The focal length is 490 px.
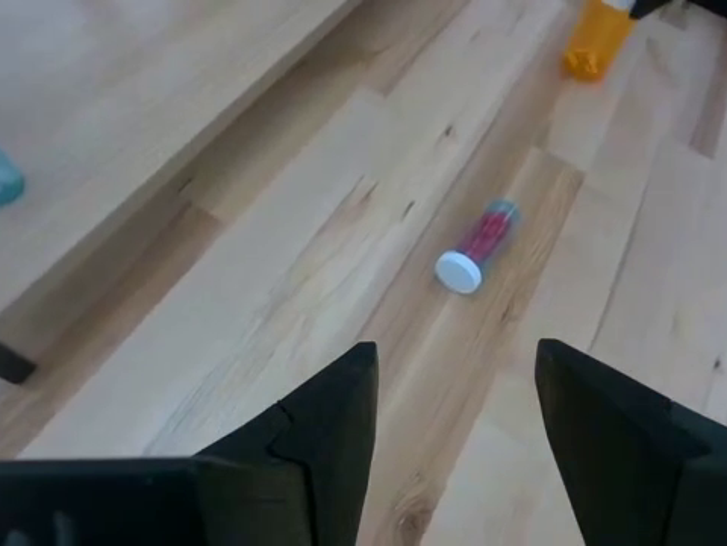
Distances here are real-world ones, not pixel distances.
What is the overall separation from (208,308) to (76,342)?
0.063 m

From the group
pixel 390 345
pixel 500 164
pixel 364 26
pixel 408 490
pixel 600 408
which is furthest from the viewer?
pixel 364 26

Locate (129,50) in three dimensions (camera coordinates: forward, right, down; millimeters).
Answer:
(291, -131, -126)

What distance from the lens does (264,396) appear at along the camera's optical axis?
25.1 centimetres

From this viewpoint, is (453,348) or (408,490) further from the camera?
(453,348)

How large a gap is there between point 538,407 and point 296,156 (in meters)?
0.213

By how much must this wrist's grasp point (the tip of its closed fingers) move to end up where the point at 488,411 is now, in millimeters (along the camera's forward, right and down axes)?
(148, 46, 54)

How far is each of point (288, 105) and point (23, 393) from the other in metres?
0.227

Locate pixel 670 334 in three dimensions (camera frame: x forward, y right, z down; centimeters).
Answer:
(28.7, 19.1, 3.8)

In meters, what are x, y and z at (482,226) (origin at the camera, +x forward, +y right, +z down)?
(0.292, 0.072, -0.028)

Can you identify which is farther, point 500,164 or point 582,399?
point 500,164

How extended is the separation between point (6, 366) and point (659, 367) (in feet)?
1.106

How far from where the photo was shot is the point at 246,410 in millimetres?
247

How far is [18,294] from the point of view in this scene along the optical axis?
0.218 m

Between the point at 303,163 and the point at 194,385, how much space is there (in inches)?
6.02

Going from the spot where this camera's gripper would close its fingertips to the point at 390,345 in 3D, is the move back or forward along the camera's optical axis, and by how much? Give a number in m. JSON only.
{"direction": "forward", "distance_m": 0.162}

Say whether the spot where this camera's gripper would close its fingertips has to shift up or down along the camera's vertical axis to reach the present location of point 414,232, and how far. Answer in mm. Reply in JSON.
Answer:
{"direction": "up", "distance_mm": 45}

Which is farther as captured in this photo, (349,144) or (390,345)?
(349,144)

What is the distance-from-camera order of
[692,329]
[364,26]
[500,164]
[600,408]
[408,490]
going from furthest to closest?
[364,26], [500,164], [692,329], [408,490], [600,408]

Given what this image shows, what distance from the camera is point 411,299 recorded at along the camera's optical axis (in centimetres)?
28.3

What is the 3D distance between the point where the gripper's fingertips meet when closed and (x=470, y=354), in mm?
169

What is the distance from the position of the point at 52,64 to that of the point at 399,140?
20.2 centimetres

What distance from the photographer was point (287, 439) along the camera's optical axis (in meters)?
0.065

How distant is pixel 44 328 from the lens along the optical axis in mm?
258

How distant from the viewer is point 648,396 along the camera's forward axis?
0.072 m

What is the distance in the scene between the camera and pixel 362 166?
32.7cm

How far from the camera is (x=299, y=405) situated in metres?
0.075
